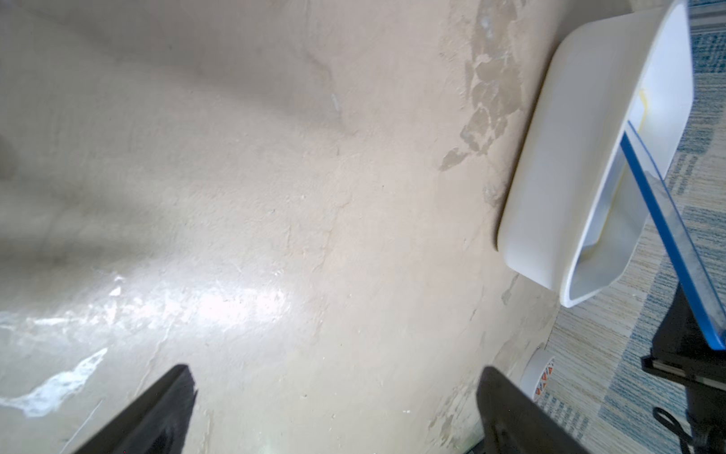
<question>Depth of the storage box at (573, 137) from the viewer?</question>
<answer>About 10.2 inches</answer>
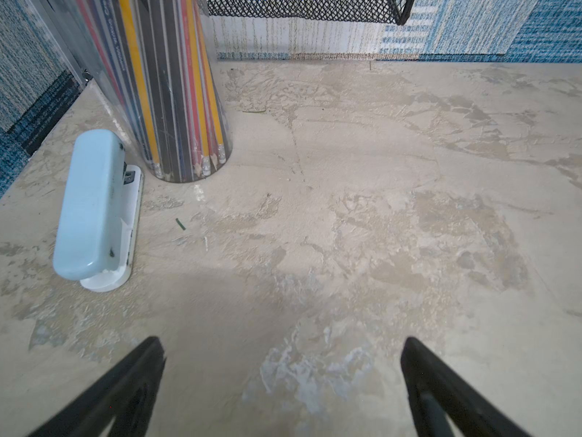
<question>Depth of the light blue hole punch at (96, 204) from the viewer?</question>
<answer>About 6.3 inches</answer>
